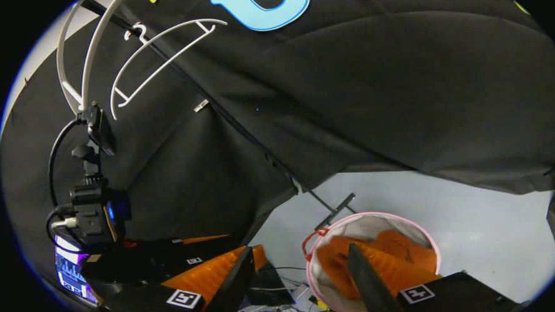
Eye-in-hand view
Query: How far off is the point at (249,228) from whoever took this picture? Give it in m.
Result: It's roughly 1.473 m from the lens.
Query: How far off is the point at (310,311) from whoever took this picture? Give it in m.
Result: It's roughly 0.631 m from the lens.
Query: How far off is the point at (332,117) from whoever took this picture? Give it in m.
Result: It's roughly 0.720 m from the lens.
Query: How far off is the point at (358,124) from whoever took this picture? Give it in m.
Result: It's roughly 0.695 m from the lens.
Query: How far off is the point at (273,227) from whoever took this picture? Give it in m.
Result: It's roughly 1.293 m from the lens.
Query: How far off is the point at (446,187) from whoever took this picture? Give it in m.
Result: It's roughly 0.747 m from the lens.
